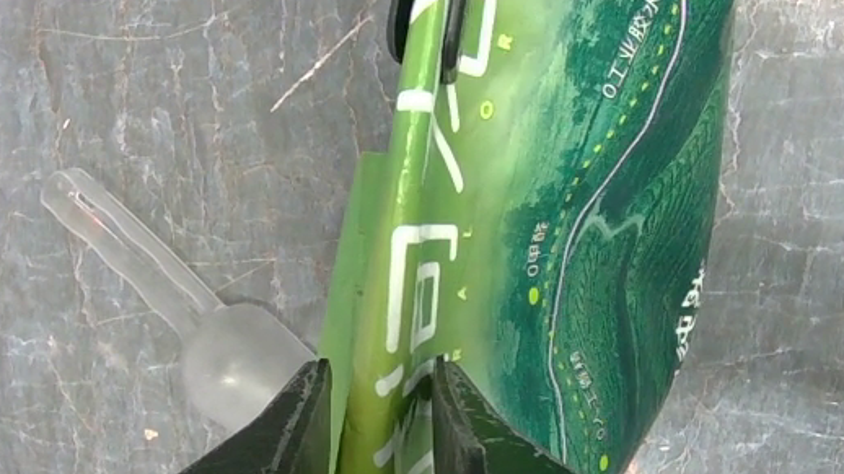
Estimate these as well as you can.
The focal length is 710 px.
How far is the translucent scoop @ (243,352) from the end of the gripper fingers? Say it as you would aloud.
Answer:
Twenty-two centimetres
